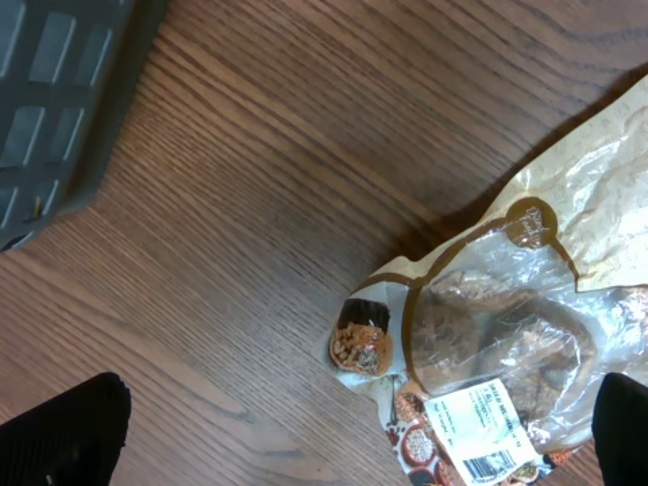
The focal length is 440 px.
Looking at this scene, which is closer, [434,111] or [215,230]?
[434,111]

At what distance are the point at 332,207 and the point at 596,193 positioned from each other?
0.396 feet

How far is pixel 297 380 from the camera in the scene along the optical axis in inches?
10.03

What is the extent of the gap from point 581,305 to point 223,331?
7.46 inches

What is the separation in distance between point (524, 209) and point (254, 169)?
13.6 cm

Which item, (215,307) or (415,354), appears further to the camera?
(215,307)

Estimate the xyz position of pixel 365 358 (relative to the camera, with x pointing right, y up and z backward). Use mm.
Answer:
(19, -53, -201)

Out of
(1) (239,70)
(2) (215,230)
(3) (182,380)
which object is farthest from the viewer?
(3) (182,380)

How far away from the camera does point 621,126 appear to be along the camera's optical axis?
16.8 cm

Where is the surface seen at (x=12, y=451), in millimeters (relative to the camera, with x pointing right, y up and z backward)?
(-44, -30, -65)

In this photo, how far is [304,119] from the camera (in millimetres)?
223

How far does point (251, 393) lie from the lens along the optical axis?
0.870ft

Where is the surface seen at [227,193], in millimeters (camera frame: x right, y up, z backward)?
(-52, 27, -242)

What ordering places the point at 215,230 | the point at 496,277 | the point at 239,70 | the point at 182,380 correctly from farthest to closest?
the point at 182,380, the point at 215,230, the point at 239,70, the point at 496,277

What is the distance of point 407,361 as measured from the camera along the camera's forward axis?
20.0 cm

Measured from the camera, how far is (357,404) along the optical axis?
248 millimetres

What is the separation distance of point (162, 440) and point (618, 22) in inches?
13.40

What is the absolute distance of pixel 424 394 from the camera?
0.687ft

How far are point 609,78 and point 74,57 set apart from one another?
0.222 meters

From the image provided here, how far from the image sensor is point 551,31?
18.5cm

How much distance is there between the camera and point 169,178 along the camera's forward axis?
0.250 meters

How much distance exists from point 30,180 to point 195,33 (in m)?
0.106
